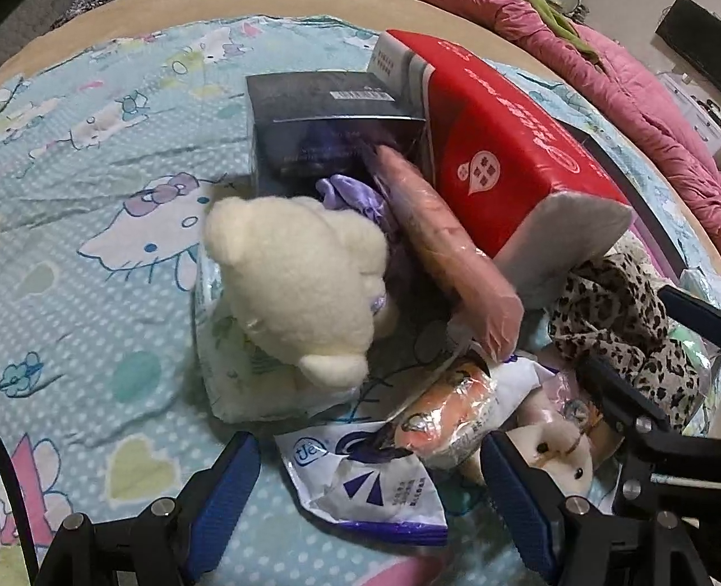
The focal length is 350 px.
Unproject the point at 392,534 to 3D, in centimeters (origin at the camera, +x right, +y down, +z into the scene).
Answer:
(1.0, 7.7, 9.1)

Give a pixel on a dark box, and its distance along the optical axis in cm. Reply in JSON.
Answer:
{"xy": [332, 131], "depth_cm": 13.1}

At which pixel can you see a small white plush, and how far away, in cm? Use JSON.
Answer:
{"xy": [555, 446], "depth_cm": 9.9}

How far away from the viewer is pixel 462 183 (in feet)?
0.430

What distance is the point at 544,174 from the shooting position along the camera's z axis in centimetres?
10.0

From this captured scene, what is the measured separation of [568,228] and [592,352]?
6.0 cm

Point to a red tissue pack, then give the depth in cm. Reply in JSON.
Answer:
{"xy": [511, 154], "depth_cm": 10.9}

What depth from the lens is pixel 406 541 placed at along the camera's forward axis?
91 millimetres

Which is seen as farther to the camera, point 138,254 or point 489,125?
point 138,254

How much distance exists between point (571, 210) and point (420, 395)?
84mm

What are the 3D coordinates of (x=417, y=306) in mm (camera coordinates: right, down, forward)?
(27, 6, 163)

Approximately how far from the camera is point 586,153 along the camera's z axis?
0.416 feet

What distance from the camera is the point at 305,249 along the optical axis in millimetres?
91

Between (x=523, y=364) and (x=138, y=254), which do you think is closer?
(x=523, y=364)

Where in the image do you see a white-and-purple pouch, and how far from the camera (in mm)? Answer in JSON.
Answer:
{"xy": [376, 484], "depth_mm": 92}

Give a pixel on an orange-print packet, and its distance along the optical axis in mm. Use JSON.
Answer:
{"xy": [448, 411], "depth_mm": 102}

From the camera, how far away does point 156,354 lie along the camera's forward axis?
4.68 inches

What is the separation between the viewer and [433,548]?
99 millimetres

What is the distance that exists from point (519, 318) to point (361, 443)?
0.209ft

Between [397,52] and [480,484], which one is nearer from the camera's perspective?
[480,484]

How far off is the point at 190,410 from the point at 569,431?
5.59 inches

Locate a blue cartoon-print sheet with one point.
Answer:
(68, 265)

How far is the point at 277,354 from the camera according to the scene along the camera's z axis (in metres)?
0.089
